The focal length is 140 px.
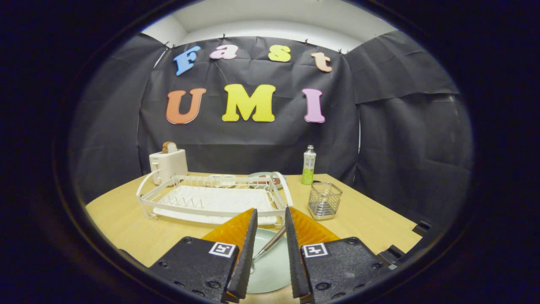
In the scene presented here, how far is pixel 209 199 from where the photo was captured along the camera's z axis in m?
0.403

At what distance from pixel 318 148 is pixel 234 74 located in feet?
2.787

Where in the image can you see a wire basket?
[324,200]

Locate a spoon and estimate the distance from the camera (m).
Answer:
[266, 247], 0.195 m

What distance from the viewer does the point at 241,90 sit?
2.602 feet

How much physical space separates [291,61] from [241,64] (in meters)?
0.384

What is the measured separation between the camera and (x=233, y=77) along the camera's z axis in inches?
30.15

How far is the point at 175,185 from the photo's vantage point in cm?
46.2

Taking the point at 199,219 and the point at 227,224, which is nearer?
the point at 227,224

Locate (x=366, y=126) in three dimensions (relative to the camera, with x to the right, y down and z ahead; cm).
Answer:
(69.7, -24.9, 82.4)

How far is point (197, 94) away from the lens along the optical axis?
2.424ft

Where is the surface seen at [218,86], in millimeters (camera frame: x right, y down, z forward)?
(-380, -542, 759)

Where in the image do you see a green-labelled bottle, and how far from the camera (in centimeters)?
(309, 165), 62.9 centimeters

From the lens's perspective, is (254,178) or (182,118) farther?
(182,118)

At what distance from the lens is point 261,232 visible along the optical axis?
24.5 cm

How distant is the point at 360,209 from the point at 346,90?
101.0cm

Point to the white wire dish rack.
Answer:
(211, 198)

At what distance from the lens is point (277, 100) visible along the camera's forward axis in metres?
0.842

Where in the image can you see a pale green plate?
(270, 265)

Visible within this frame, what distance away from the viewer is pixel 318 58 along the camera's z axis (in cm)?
81.7

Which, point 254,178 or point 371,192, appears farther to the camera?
point 371,192

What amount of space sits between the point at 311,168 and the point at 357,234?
1.429 feet

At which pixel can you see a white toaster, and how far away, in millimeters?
(168, 164), 457 millimeters
